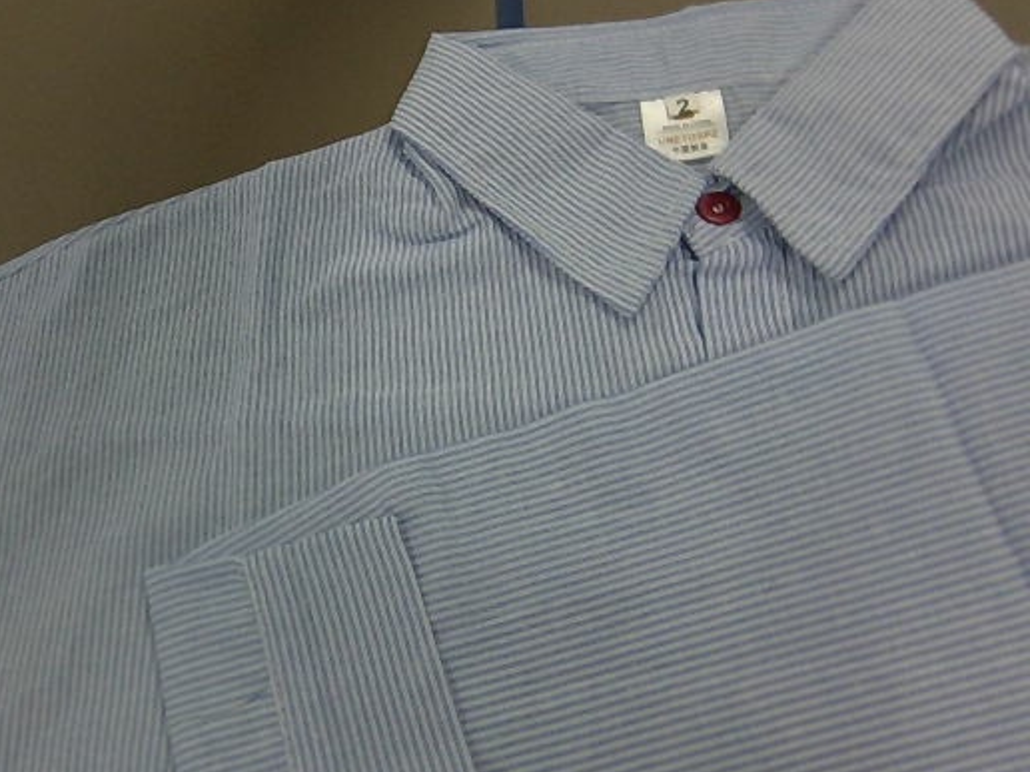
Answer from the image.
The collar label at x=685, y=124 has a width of 25 millimetres.
